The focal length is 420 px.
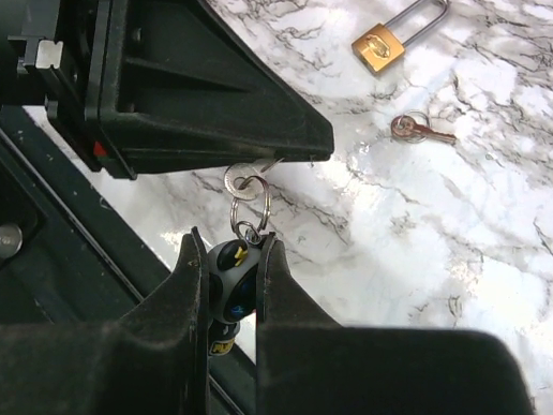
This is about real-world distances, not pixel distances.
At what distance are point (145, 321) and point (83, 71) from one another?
3.77 inches

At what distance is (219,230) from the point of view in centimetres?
31.7

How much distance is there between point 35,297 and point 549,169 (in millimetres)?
393

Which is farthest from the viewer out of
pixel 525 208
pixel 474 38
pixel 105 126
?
pixel 474 38

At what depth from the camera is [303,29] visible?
1.076 feet

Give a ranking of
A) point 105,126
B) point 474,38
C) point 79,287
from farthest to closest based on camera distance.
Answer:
point 79,287
point 474,38
point 105,126

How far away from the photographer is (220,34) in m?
0.158

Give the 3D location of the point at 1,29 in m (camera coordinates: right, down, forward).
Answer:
(-0.092, -0.060, 0.134)

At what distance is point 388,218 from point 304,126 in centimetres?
15.7

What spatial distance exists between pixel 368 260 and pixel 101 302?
0.208m

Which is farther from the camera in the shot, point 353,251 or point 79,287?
point 79,287

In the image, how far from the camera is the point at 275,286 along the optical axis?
3.94 inches

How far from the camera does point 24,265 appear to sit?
344 millimetres

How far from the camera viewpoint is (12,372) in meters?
0.031

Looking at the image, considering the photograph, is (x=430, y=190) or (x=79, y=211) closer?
(x=430, y=190)

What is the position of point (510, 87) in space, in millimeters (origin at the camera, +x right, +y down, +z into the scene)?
(161, -82, 291)

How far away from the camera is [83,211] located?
0.346 meters

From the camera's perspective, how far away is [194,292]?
0.097 m

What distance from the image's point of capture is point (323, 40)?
1.060ft

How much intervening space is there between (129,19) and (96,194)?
233 mm

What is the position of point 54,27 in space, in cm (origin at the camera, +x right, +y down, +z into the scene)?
(-6.7, -5.4, 12.1)

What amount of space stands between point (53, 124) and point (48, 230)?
0.251 meters

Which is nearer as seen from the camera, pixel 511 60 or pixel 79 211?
pixel 511 60
